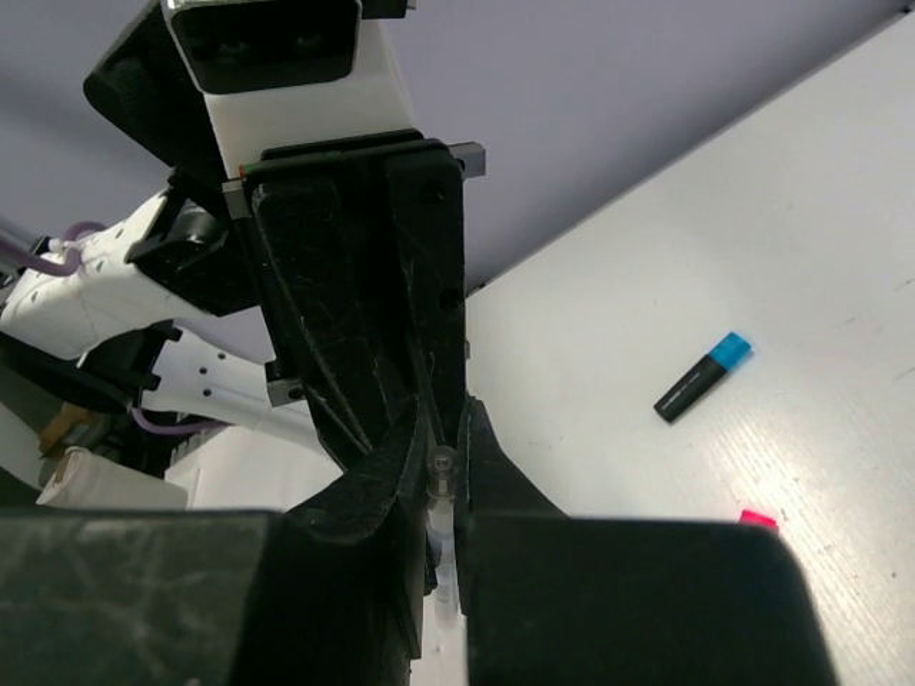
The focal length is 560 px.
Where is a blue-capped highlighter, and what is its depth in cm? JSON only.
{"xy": [732, 350], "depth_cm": 52.5}
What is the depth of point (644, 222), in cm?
68.7
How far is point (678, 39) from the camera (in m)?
0.649
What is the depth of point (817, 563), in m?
0.420
